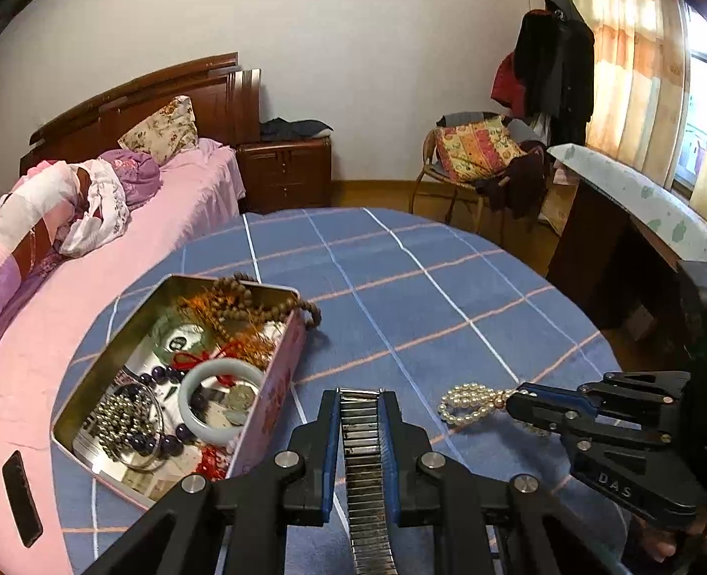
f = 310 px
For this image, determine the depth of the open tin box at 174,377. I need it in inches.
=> Approx. 8 in.
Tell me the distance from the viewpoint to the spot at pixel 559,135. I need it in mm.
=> Approx. 1392 mm.
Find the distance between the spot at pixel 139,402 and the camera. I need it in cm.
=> Approx. 19 cm.
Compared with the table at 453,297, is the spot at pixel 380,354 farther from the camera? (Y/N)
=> N.
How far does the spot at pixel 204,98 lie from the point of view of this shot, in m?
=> Approx. 1.40 m.
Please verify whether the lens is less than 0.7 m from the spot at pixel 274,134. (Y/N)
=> N.
